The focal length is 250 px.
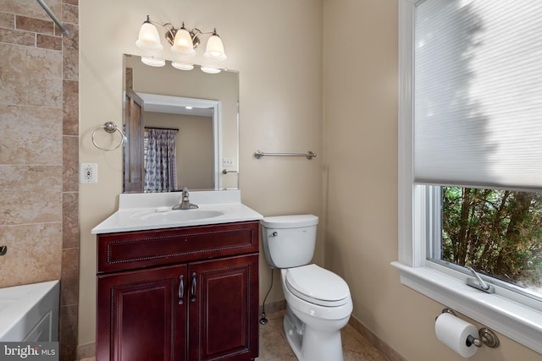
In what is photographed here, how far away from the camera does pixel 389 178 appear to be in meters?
1.49

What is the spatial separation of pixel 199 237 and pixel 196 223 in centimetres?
7

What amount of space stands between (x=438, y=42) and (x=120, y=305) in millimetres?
1940

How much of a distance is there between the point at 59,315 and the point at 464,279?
218 centimetres

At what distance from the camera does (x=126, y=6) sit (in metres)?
1.56

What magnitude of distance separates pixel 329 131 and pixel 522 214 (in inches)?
51.4

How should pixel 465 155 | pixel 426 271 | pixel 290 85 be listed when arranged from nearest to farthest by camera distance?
pixel 465 155
pixel 426 271
pixel 290 85

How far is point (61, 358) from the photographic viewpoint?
146 centimetres

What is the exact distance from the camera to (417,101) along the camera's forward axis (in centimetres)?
132

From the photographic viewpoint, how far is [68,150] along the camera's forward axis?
1.46m

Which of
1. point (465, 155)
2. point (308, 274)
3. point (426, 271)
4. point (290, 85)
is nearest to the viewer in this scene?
point (465, 155)

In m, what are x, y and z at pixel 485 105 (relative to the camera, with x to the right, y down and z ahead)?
(0.88, -0.31, 1.02)

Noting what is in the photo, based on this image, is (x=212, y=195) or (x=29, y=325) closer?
(x=29, y=325)

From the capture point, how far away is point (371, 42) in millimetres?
1610

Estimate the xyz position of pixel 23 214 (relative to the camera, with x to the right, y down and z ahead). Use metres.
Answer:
(-1.40, 0.19, 1.40)

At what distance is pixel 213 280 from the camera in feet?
4.21

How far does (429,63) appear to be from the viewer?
125 centimetres

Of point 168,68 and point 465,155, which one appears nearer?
point 465,155

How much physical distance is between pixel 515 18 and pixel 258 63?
1.43 m

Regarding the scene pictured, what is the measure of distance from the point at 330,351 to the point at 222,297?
0.68 metres

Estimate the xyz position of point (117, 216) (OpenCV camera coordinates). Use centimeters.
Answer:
(-85, 20, 137)

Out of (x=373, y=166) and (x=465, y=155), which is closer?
(x=465, y=155)

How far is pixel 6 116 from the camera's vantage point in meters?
1.35
